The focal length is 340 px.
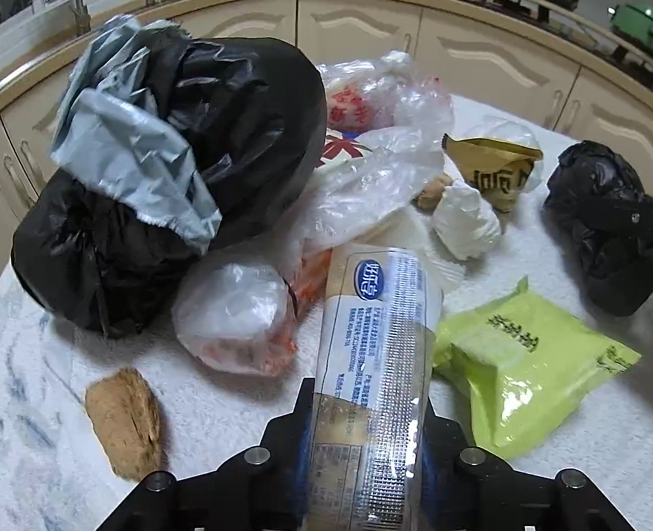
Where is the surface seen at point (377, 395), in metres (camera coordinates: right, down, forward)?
(0.014, 0.036, 0.092)

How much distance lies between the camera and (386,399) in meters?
0.09

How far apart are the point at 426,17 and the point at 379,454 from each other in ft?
3.17

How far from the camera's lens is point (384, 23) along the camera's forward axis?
767 millimetres

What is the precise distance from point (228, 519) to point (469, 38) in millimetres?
967

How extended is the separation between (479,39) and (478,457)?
0.93 meters

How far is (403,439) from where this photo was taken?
84mm

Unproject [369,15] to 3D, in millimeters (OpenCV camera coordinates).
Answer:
(95, -691, 770)

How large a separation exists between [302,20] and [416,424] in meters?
1.14

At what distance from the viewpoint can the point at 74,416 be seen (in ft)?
0.54

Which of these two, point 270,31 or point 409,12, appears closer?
point 409,12

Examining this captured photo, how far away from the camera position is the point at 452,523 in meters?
0.06

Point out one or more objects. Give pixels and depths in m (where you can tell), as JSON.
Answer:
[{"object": "white towel", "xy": [606, 459], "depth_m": 0.129}, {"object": "lime-green pouch", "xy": [524, 360]}, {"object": "yellow packet", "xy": [497, 168]}, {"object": "grey liner", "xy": [168, 168]}, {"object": "white wad", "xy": [464, 221]}, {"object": "long clear cracker wrapper", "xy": [374, 377]}]

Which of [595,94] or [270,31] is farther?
[270,31]

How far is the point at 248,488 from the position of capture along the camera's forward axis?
0.213 feet

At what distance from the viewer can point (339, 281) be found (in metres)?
0.11

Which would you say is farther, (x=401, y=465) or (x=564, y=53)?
(x=564, y=53)

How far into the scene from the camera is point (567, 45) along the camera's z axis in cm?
55.3
